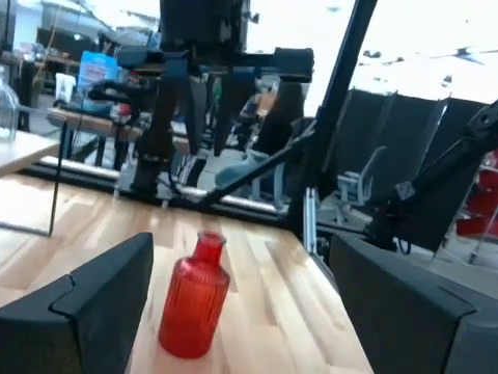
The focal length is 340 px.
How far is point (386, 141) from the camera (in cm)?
352.3
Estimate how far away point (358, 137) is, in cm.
357.7
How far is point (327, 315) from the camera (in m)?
0.492
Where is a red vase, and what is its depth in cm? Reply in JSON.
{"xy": [200, 279], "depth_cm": 32.5}
